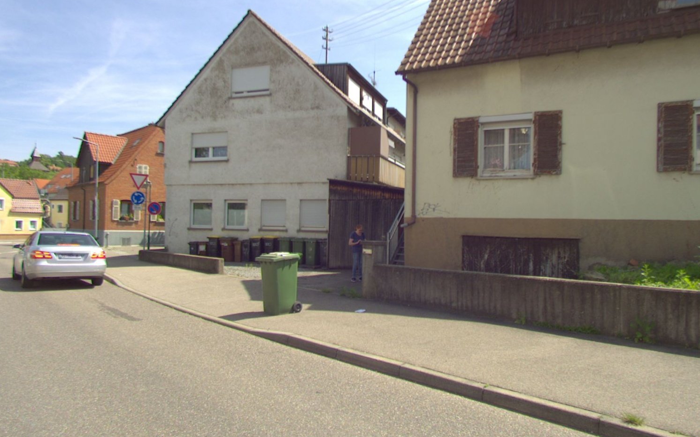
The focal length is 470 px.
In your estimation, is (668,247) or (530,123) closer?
(668,247)

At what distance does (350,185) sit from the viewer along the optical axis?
19.1 m

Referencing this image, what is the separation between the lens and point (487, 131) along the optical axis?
1067 cm

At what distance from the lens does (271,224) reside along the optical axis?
20.3 m

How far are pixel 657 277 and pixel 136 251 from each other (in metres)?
35.7

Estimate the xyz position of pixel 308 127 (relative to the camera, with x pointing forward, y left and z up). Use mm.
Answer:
(19656, 1733, 3721)

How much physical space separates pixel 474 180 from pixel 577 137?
2.26 metres

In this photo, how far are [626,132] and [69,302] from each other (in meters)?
12.6

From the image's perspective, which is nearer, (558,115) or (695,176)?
(695,176)

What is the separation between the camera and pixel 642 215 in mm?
9144

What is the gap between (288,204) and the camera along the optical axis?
20.0m

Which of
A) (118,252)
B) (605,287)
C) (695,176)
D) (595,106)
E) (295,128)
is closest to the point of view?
(605,287)

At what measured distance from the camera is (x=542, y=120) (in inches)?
394

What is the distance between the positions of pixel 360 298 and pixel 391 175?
1046 cm

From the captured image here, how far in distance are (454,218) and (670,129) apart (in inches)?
177

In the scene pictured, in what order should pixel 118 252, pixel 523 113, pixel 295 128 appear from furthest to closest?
1. pixel 118 252
2. pixel 295 128
3. pixel 523 113

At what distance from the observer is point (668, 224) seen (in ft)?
29.4

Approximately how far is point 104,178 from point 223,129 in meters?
20.8

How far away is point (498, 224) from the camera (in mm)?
10394

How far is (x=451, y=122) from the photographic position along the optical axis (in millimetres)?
10946

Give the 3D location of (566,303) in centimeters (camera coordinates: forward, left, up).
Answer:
(665, -309, -118)

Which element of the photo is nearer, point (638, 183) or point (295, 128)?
point (638, 183)

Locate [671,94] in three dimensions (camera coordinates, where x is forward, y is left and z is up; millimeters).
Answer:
(9018, -6231, 2344)
